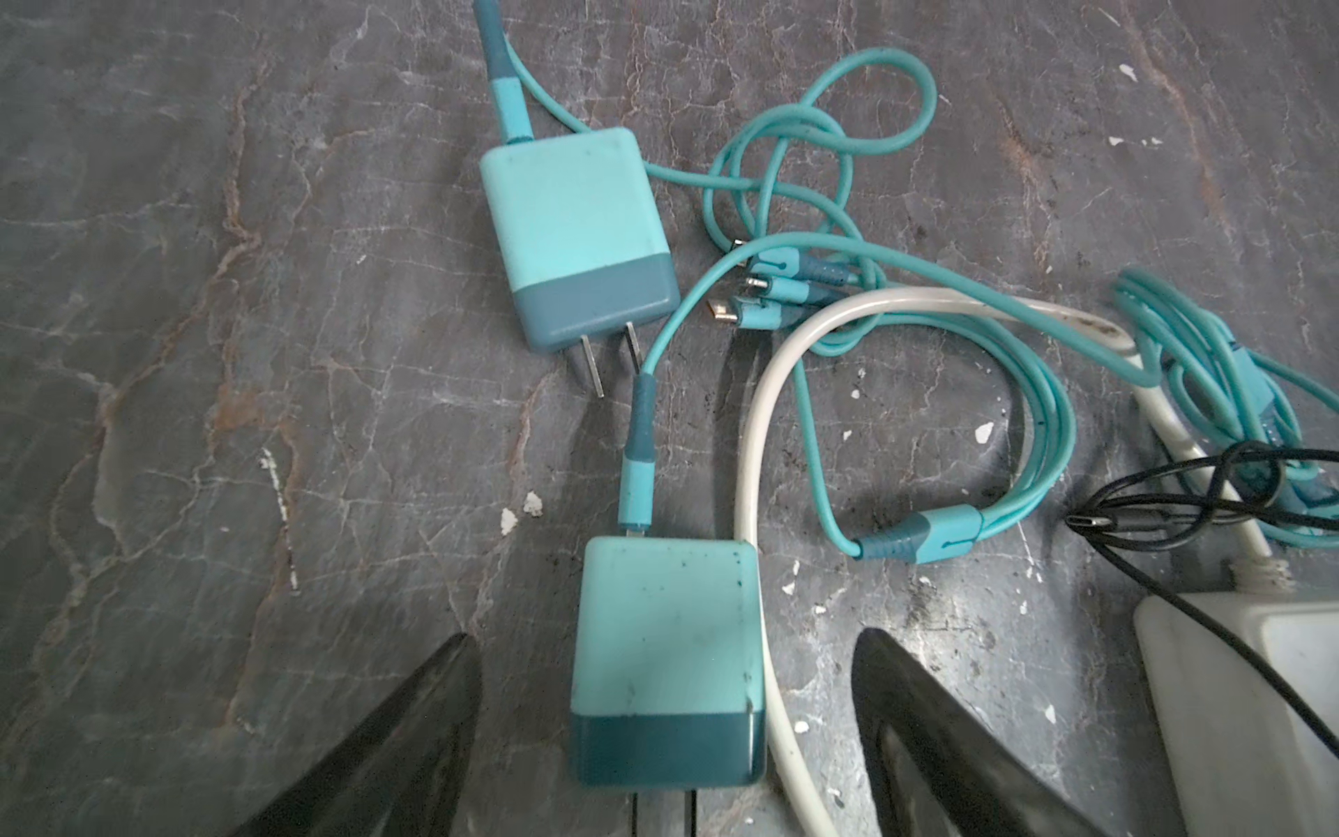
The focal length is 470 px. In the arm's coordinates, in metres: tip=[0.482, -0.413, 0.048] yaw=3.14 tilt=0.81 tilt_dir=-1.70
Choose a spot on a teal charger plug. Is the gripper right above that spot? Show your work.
Teal charger plug: pixel (666, 652)
Where the gripper would land: (662, 660)
Error right in the picture ≈ 0.001 m
Error up in the picture ≈ 0.001 m
Picture right, in the arm's axes = (cos(yaw), sin(yaw)) = (cos(3.14), sin(3.14)) = (-1.000, 0.002)
Picture up, in the arm's axes = (-sin(yaw), cos(yaw)) = (-0.002, -1.000)
Move = error right · picture right + error up · picture up = 0.001 · (-1.000, 0.002) + 0.001 · (-0.002, -1.000) = (-0.001, -0.001) m
New position = tip + move = (0.482, -0.413) + (-0.001, -0.001) = (0.481, -0.414) m
Length of the move = √((-0.001)² + (-0.001)²) = 0.001 m
Lined up (within 0.02 m)? 0.001 < 0.02, so yes
